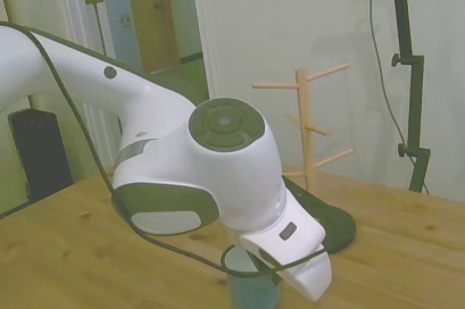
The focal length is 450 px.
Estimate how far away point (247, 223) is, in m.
0.47
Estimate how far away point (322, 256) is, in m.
0.49
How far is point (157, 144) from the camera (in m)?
0.44
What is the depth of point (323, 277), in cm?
49.8
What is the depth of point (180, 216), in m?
0.43
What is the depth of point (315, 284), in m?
0.49
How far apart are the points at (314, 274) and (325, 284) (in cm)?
3.5
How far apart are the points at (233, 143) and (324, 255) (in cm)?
19.5
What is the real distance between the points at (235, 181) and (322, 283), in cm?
18.6
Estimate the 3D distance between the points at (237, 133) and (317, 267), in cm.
19.8
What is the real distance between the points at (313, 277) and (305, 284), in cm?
1.2
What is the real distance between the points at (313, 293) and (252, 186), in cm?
16.6
